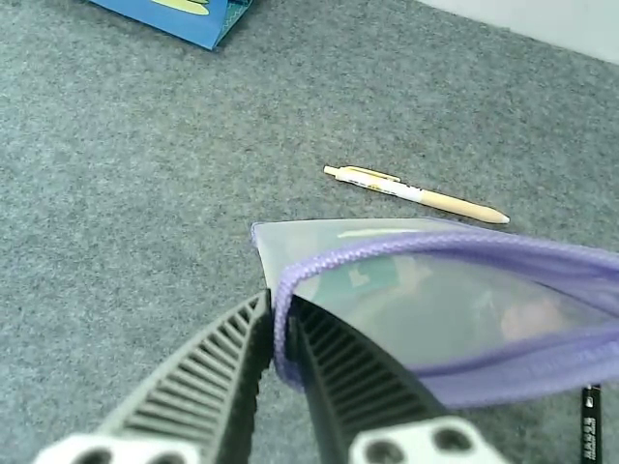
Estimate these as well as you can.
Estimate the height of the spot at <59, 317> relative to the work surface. Its height is 0.0 centimetres.
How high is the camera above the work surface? The camera is at 29.0 centimetres.
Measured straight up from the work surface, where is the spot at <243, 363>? Its height is 18.5 centimetres.
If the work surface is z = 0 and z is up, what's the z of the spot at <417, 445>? Its height is 20.9 centimetres.
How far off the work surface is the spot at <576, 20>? It's 2.5 centimetres up.
